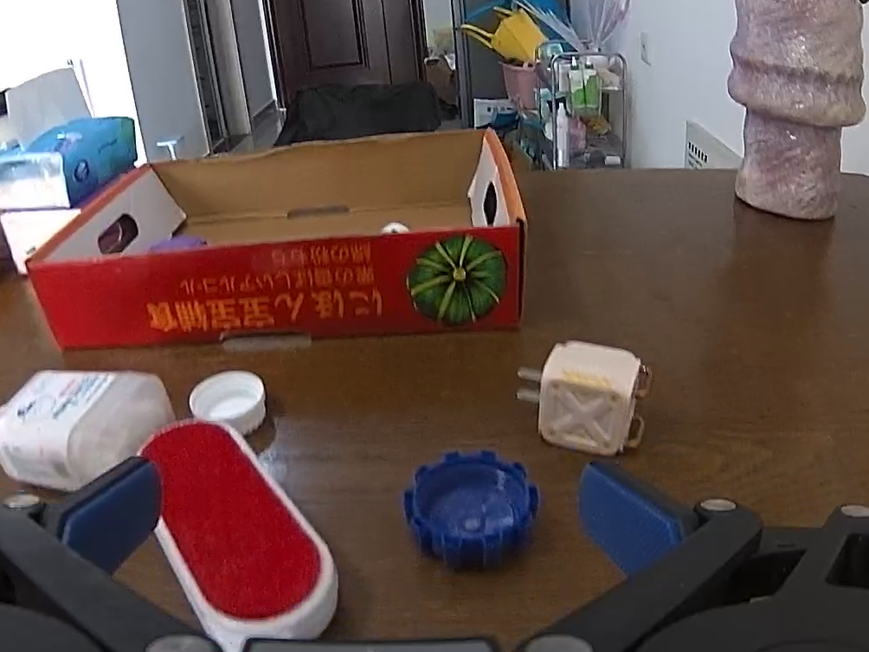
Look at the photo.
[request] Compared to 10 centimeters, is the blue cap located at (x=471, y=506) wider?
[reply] no
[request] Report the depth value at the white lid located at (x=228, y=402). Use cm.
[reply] about 33.3 centimeters
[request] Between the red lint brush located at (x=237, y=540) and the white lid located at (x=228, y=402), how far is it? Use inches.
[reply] about 4.4 inches
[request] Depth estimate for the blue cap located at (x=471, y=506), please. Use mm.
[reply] about 264 millimeters
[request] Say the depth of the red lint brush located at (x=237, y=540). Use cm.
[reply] about 23.1 centimeters
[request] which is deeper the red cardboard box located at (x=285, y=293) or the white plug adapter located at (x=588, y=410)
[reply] the red cardboard box
